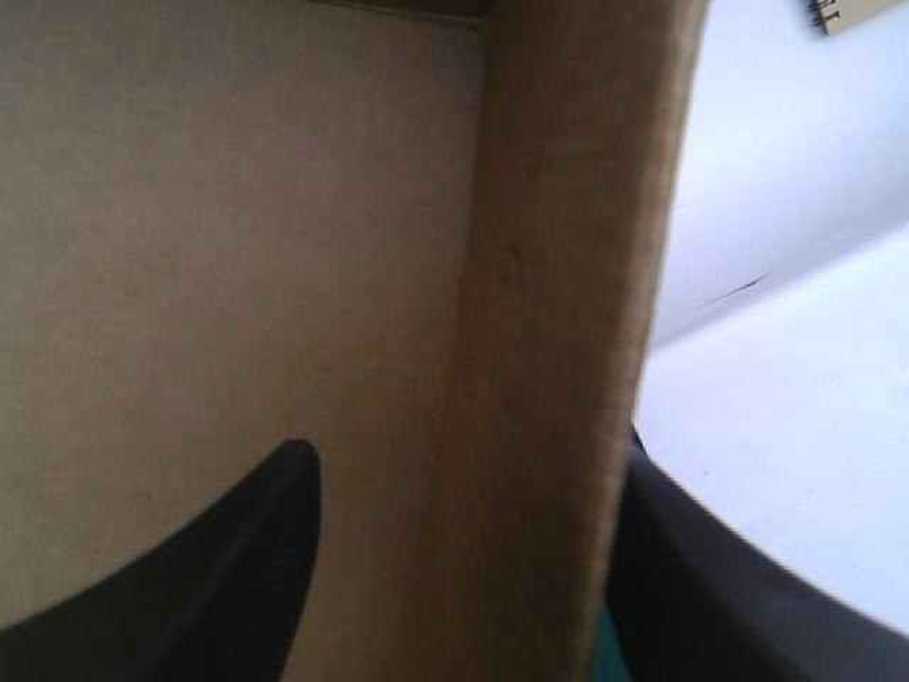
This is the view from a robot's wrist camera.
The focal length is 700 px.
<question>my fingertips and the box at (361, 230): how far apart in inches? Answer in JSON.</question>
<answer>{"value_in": 2.9}</answer>
